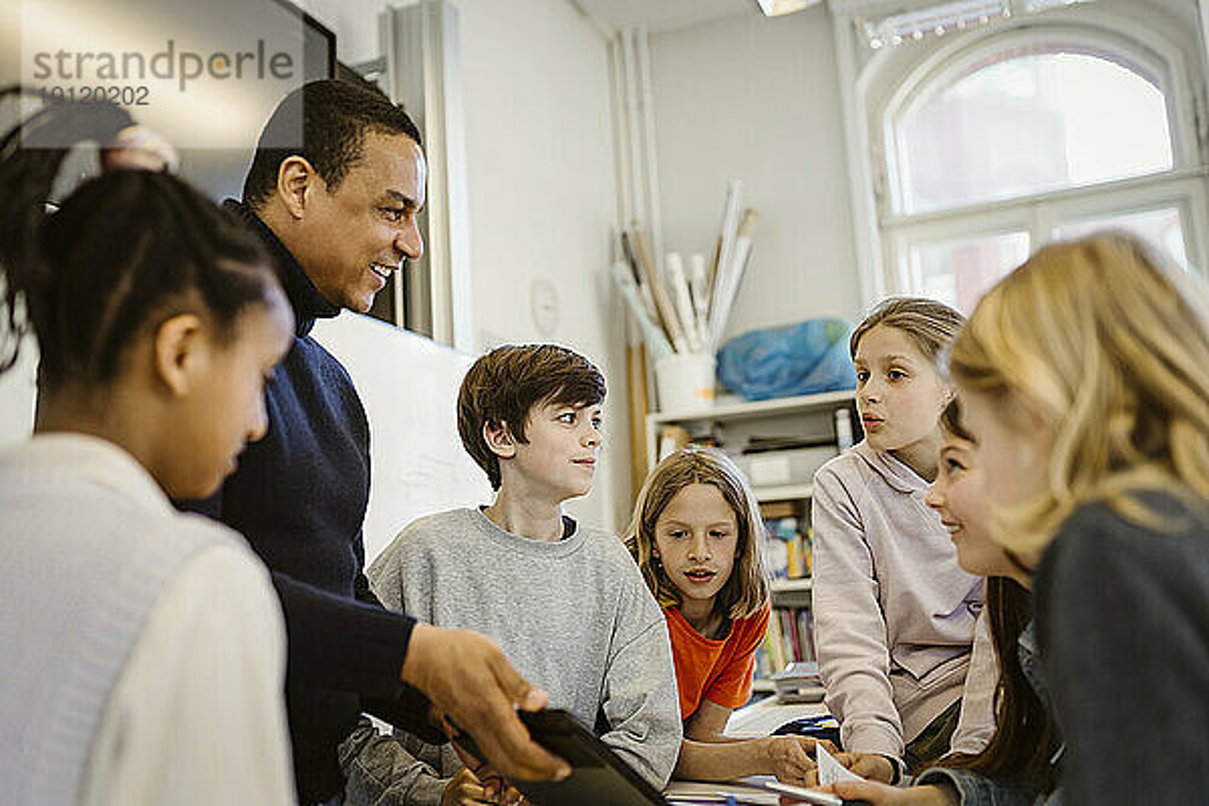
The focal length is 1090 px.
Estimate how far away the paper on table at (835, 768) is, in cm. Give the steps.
Edge pixels: (817, 744), (862, 781)
Actual size ≈ 6.6 cm
Apparent size = √((862 - 817)² + (781 - 744)²) = 58 px
Depth = focal length · actual size / apparent size = 1090 · 6.6 / 58 = 124.0 cm
